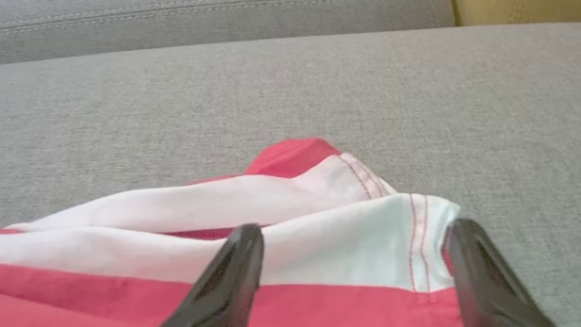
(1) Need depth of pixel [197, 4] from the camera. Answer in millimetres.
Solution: 444
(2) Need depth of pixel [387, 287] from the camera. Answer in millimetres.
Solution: 146
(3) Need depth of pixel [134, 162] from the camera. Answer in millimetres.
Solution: 220
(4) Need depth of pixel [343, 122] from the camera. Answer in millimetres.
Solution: 230
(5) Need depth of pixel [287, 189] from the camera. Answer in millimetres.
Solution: 170
